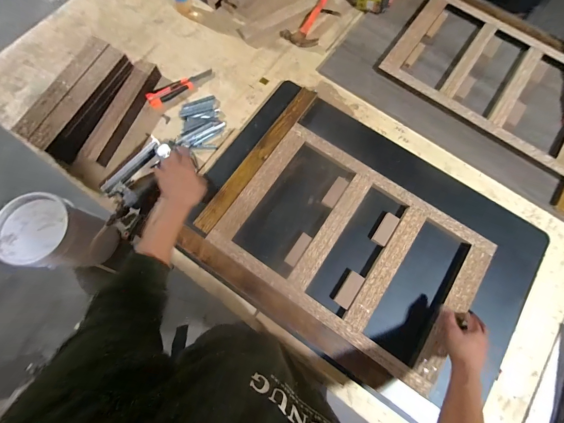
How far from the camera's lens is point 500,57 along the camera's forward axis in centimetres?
78.2

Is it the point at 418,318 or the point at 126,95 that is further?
the point at 126,95

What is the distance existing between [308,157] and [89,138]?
555 millimetres

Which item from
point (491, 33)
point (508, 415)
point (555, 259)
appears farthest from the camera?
point (491, 33)

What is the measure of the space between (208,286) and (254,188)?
0.256 m

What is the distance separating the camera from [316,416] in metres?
0.303

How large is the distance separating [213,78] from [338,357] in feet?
2.572

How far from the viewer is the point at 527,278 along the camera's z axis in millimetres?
630

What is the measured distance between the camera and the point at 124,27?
2.548 feet

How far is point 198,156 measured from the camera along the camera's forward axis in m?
0.664

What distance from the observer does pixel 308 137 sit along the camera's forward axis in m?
0.662

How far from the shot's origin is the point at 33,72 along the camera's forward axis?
0.733 m

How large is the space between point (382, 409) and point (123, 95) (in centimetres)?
96.8

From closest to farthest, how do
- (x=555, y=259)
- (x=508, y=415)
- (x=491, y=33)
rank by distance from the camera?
(x=508, y=415) < (x=555, y=259) < (x=491, y=33)

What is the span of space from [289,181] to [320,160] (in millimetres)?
94

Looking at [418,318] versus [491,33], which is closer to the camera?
[418,318]

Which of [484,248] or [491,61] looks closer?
[484,248]

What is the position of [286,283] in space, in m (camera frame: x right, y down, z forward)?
(0.010, 0.160, 0.565)

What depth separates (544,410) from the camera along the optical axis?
551 millimetres

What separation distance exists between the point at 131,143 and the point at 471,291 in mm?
904

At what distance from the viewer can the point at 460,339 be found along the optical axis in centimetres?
48.6

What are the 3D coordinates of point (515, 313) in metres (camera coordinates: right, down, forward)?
(0.552, 0.242, 0.606)

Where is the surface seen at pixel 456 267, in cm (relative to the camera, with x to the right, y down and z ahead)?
(40.9, 13.2, 60.1)
